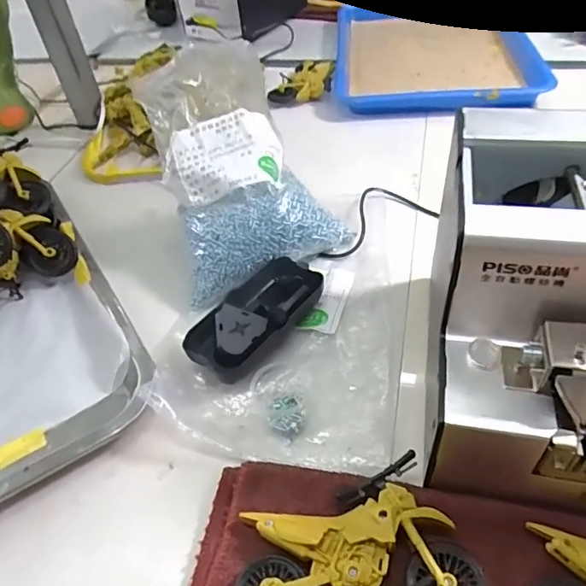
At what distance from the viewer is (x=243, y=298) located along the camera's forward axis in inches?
14.89

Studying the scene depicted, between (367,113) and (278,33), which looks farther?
(278,33)

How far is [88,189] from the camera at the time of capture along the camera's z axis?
0.52 metres

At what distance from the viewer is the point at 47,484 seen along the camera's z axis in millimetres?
302

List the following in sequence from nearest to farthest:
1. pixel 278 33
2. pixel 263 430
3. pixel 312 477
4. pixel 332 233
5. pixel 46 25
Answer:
pixel 312 477 < pixel 263 430 < pixel 332 233 < pixel 46 25 < pixel 278 33

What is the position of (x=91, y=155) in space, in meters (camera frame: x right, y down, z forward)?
(-0.233, -0.159, 0.578)

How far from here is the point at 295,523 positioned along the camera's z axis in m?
0.26

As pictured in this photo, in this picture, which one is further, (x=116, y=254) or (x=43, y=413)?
(x=116, y=254)

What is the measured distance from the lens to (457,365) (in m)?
0.25

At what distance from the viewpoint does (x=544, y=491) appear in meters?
0.26

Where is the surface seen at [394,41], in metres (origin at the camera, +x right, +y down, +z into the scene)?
(0.147, -0.364, 0.724)

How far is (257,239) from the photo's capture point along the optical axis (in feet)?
1.27

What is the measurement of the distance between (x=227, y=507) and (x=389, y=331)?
166 mm

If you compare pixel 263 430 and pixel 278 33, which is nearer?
pixel 263 430

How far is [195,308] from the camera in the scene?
1.296 ft

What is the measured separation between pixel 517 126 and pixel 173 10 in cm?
77.2

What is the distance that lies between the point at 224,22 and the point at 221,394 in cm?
62.8

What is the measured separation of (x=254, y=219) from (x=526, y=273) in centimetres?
21.3

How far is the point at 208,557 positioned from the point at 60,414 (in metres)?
0.15

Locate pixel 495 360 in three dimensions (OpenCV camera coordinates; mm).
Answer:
(101, 33, 249)

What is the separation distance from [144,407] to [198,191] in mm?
172

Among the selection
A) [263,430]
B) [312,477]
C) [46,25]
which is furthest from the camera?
[46,25]

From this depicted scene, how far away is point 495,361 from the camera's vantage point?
0.815 ft
